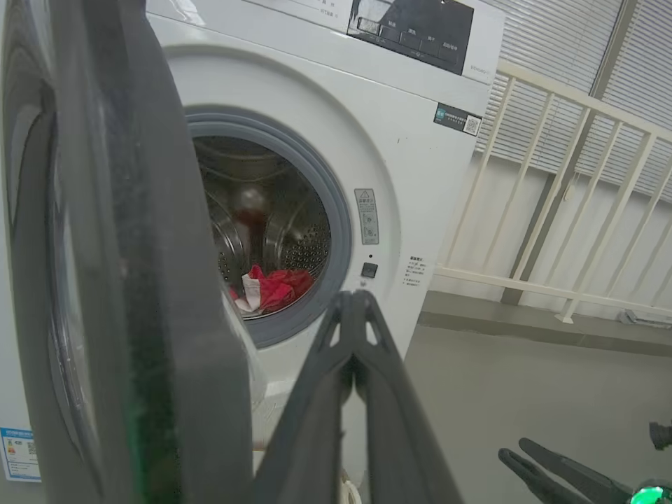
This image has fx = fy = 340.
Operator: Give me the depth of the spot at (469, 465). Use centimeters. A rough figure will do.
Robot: 75 centimeters.
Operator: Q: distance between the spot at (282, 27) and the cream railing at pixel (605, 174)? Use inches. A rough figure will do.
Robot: 68 inches.
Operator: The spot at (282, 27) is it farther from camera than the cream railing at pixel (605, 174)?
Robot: No.
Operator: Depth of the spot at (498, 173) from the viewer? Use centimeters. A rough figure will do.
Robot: 149 centimeters.
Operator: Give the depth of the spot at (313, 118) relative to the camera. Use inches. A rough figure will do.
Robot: 17 inches.
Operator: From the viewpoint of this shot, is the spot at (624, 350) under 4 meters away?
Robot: Yes.
